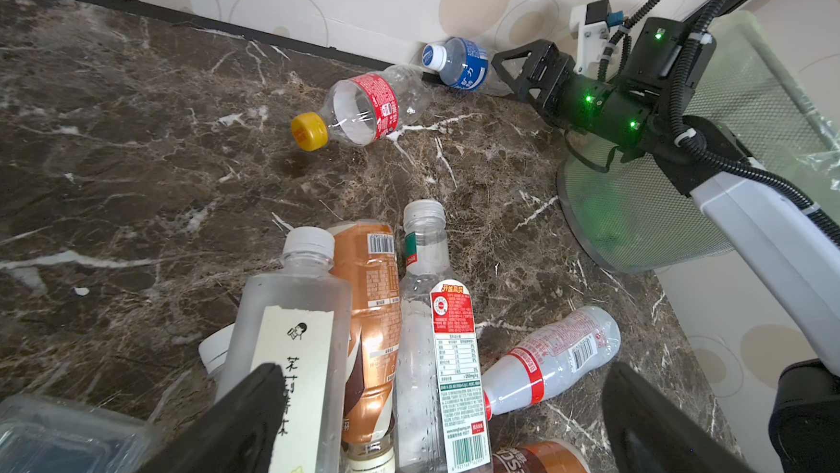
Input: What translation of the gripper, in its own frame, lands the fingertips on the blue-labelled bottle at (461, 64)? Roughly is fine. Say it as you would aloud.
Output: Right: three centimetres; up: four centimetres; forward: forty-two centimetres.
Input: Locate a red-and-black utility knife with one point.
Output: Not visible.
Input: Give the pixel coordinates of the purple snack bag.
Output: Not in frame.
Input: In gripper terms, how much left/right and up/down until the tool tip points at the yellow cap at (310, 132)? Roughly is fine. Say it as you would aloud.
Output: Left: eleven centimetres; up: one centimetre.
